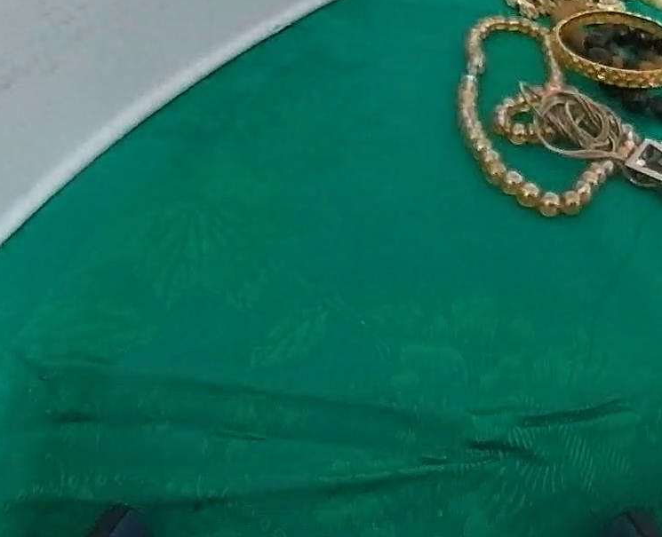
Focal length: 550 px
Prompt: From the camera, how far is the point at column 493, row 344?
Response: 0.127 meters

Prompt: Roughly how far is the point at column 493, row 344 from the point at column 50, row 396 in the actual scene?
Response: 0.113 meters

Prompt: what is distance between the point at column 249, row 59 and the point at column 41, row 517
Response: 0.201 meters

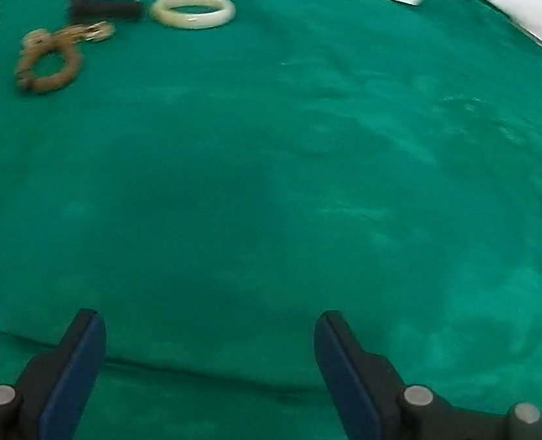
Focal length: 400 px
Prompt: From the camera, how far is the point at column 210, row 205?
Response: 0.179 meters

Prompt: Roughly how far is the point at column 427, row 261 from the point at column 210, row 205 in the actual scene?
Response: 0.104 meters

Prompt: what is distance between the point at column 431, row 158 and the point at column 512, row 331
Response: 0.114 meters

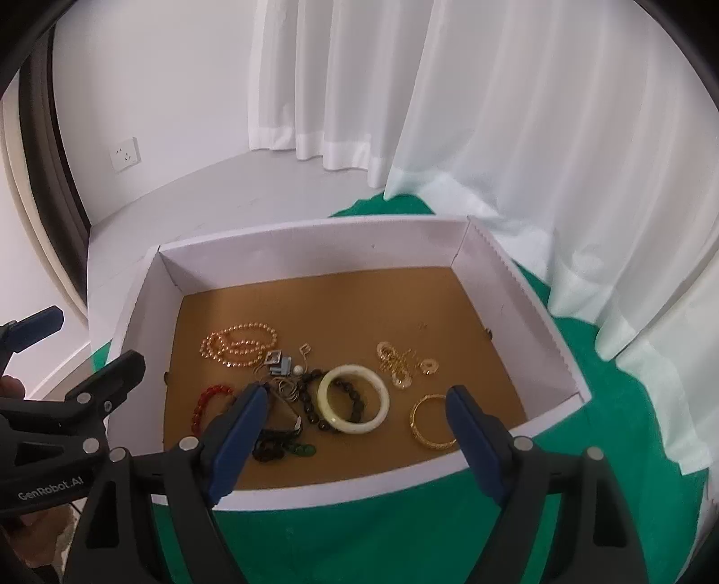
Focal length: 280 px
Prompt: From the camera, how far is the point at column 518, row 499?
Response: 0.050 meters

Prompt: Roughly how far is the point at column 335, row 93 from the point at column 302, row 324 in the actual scene?
Response: 0.546 meters

Prompt: what is distance between the point at column 154, row 436 and the point at column 379, row 341
Response: 0.301 meters

